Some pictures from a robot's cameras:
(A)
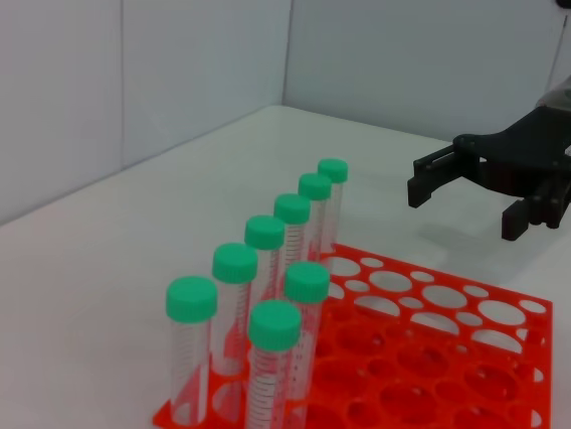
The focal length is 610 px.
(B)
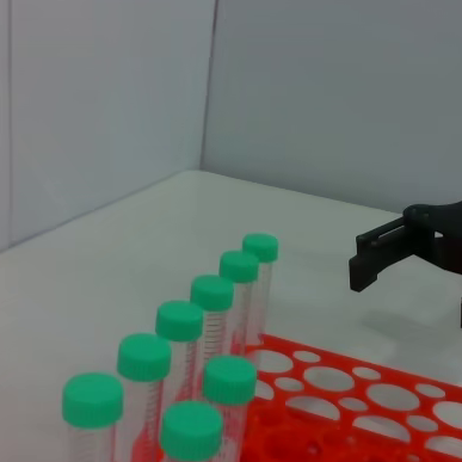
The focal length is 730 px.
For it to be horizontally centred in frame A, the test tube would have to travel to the right.
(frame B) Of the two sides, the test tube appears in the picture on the left.
